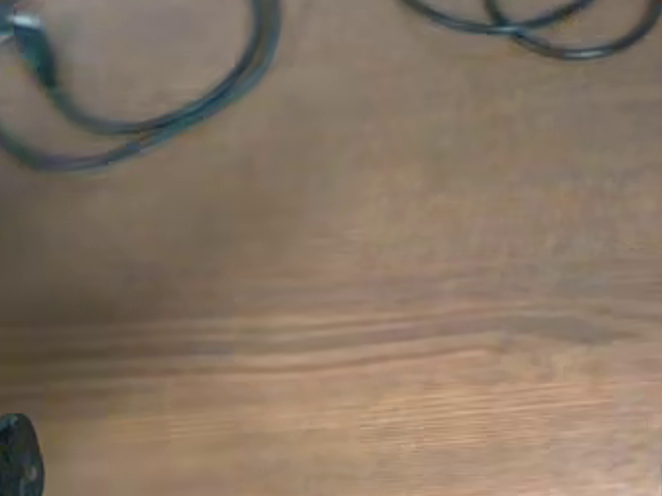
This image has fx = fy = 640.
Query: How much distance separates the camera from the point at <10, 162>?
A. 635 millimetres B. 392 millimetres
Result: B
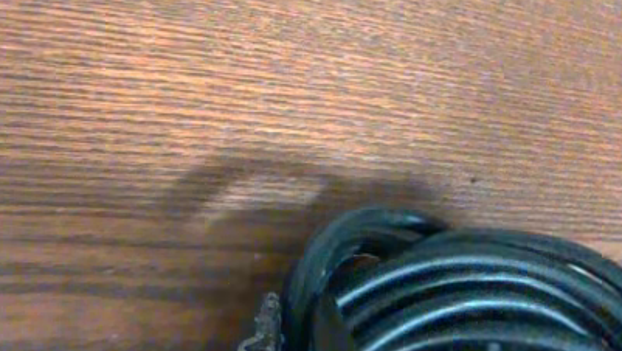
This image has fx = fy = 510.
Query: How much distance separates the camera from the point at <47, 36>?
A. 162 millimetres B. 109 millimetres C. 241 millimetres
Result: B
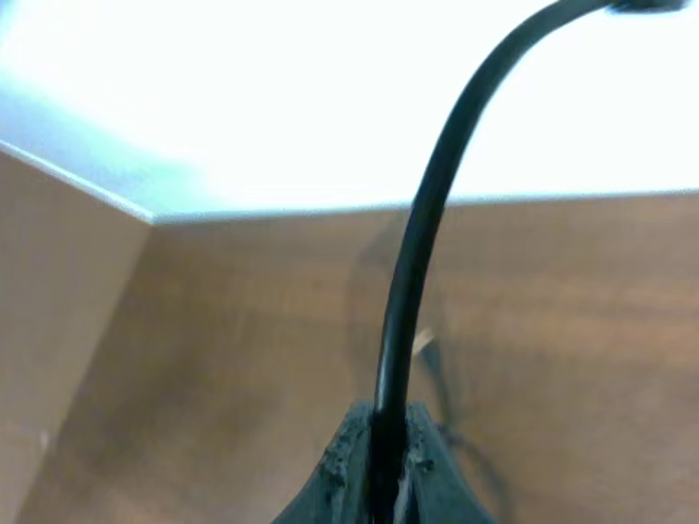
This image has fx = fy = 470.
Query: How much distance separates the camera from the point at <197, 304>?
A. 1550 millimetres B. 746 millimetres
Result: B
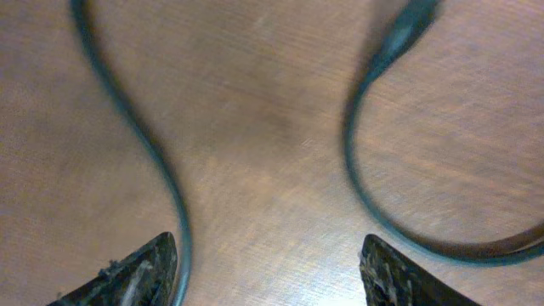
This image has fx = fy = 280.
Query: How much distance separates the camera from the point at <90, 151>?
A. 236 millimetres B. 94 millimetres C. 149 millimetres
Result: C
